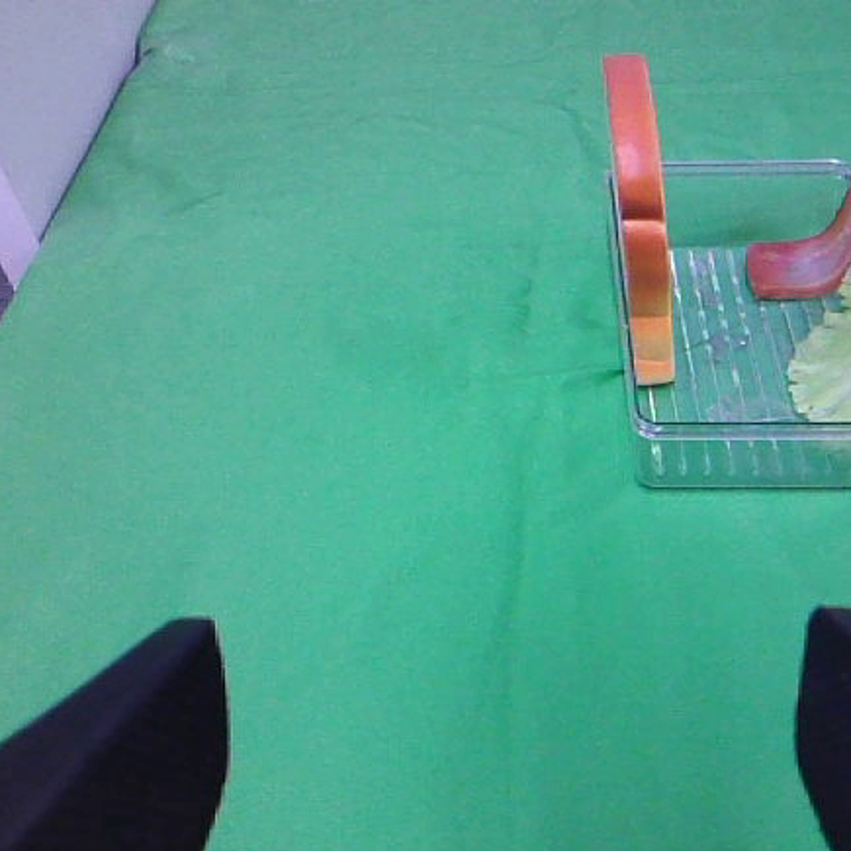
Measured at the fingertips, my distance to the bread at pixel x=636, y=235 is 13 inches.
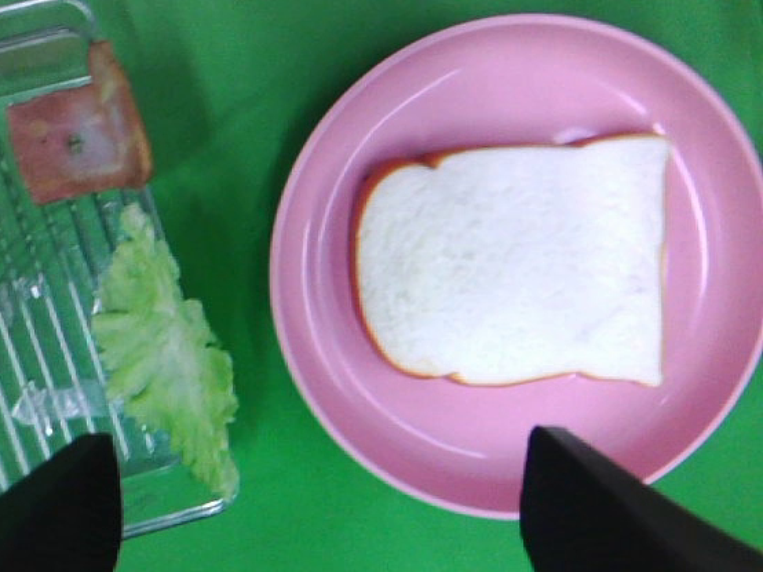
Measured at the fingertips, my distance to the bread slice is 7 inches.
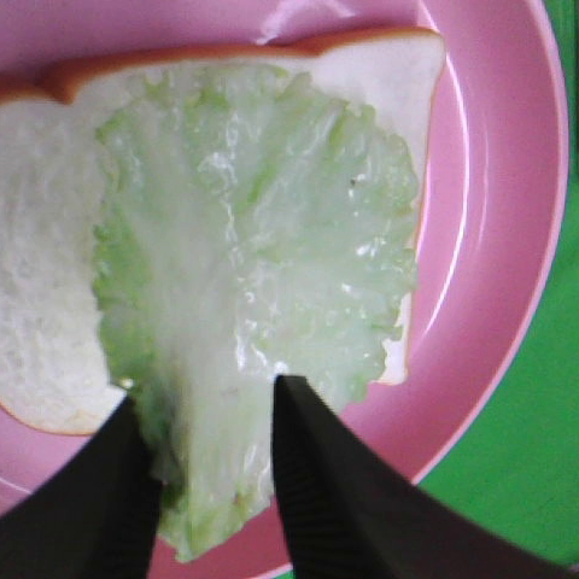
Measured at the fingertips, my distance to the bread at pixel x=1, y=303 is 2 inches.
